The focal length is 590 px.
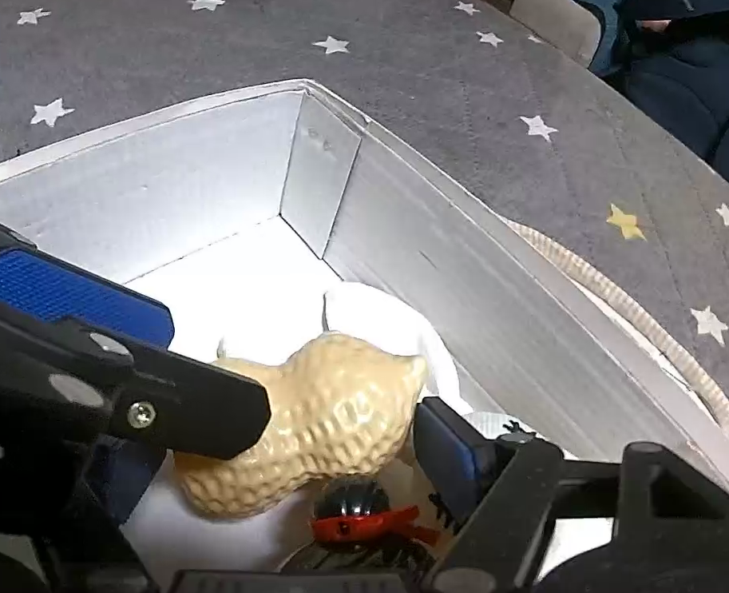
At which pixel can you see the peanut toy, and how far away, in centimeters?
(330, 424), 14.9 centimeters

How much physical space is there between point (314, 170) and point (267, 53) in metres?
0.165

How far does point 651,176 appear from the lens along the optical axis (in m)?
0.350

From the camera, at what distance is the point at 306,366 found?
15.8 centimetres

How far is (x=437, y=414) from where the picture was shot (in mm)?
128

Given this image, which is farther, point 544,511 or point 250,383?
point 250,383

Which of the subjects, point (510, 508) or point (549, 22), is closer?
point (510, 508)

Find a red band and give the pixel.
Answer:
(362,516)

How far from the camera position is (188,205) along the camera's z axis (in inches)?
8.24

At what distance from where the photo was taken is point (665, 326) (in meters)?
0.268

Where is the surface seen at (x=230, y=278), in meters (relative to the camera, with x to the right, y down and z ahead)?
(-0.052, -0.007, 0.226)

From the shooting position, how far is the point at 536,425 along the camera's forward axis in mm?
187

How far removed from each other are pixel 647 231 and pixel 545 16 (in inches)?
34.74

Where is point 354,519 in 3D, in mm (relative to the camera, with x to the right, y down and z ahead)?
(-1, 53, 134)

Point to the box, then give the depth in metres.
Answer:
[211,185], 0.210 metres

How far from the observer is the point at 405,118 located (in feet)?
1.062

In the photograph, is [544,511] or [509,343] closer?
[544,511]

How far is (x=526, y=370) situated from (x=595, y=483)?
0.299 ft

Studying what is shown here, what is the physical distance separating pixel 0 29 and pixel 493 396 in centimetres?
37.4

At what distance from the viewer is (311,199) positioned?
0.227 m
